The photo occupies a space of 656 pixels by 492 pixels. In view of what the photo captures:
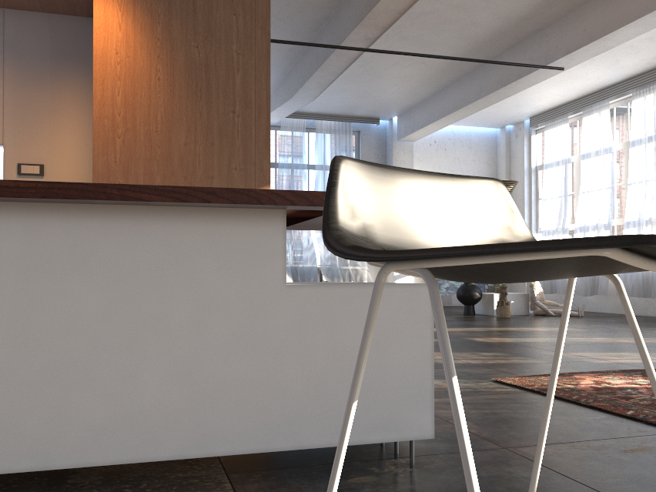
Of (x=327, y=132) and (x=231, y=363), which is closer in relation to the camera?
(x=231, y=363)

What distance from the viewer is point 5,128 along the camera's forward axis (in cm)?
452

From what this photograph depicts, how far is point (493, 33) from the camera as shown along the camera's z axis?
9281mm

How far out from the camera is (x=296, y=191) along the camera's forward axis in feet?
7.14

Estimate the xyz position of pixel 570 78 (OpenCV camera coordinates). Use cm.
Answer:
(405, -280, 1134)

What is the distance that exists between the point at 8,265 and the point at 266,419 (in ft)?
3.04

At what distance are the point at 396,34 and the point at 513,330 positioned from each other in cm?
428

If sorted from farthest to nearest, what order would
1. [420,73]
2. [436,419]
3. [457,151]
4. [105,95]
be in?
[457,151] > [420,73] > [105,95] > [436,419]

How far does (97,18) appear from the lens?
4.17 metres

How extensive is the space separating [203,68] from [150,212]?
2.40 m

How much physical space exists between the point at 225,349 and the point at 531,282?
32.6 ft

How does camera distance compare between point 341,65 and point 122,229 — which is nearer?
point 122,229

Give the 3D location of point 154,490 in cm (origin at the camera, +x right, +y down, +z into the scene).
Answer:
(-56, 79, 219)

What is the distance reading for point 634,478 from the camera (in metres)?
2.26

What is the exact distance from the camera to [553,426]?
3.06m

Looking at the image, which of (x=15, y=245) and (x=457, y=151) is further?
(x=457, y=151)

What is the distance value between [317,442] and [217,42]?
2925 mm

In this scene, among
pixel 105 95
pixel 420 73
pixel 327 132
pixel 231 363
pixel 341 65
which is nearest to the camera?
pixel 231 363

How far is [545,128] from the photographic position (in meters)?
13.8

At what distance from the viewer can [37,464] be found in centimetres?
205

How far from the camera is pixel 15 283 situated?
205 cm

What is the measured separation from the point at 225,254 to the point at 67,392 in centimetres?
64

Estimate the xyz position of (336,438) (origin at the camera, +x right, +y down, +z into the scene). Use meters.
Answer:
(0.03, 0.65, 2.30)
